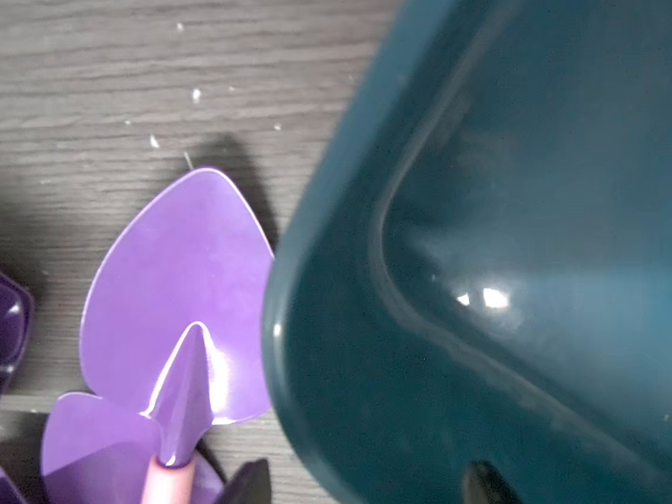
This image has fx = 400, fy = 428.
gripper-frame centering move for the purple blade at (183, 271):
Left: 7 cm, up: 2 cm.
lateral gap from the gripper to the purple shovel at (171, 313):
Left: 7 cm.
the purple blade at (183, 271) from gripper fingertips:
9 cm.
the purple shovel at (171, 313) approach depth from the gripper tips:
6 cm.
